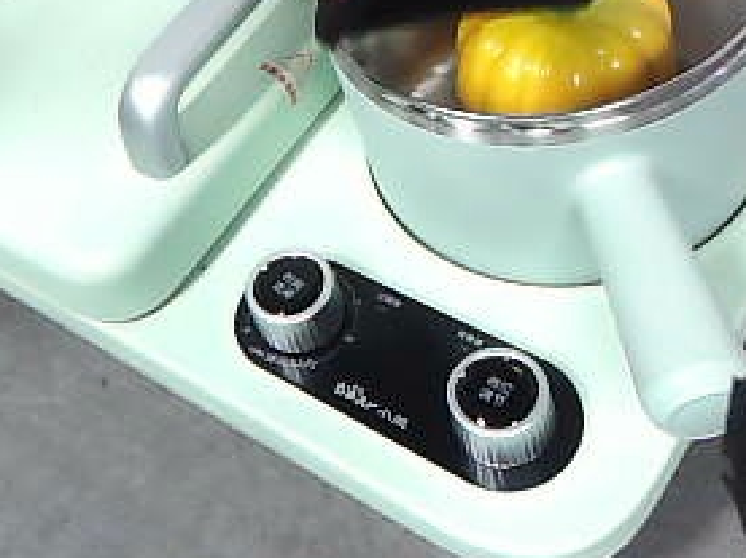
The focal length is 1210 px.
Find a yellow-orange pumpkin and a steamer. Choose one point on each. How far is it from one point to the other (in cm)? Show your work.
Yellow-orange pumpkin: at (564, 52), depth ≈ 43.5 cm
Steamer: at (550, 195), depth ≈ 39.3 cm
Difference in the image plane ≈ 5.1 cm
Depth difference = 43.5 - 39.3 = 4.2 cm
Total distance = √(difference in the image plane² + depth difference²) = √(5.1² + 4.2²) = 6.6 cm
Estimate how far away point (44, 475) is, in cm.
49.8
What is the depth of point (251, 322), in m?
0.447
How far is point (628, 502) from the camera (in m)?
0.377
